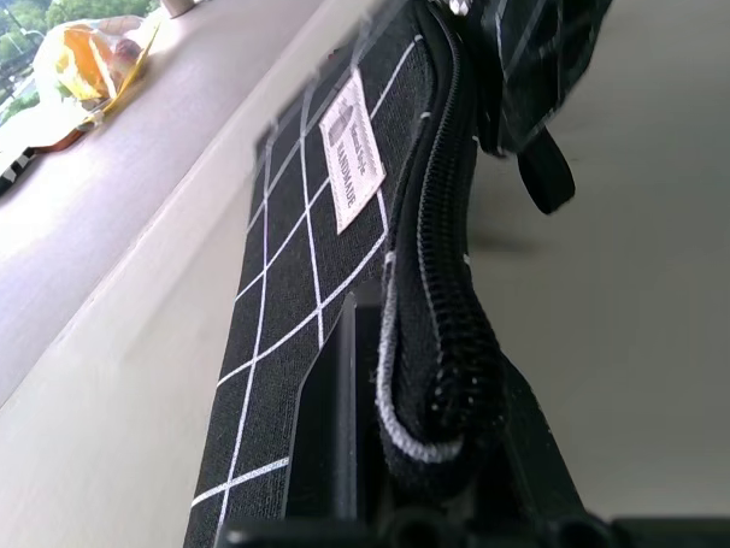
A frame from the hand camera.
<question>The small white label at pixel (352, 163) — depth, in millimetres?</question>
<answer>Looks like 141 millimetres.</answer>
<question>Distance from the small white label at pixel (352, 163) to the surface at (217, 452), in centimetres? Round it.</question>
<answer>9 centimetres</answer>
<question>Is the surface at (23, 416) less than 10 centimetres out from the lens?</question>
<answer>No.</answer>
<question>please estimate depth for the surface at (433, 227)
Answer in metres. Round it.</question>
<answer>That's 0.07 metres.</answer>
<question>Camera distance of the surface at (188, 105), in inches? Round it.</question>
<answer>I'd say 14 inches.</answer>
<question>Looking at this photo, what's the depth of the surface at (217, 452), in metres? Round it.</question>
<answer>Looks like 0.13 metres.</answer>
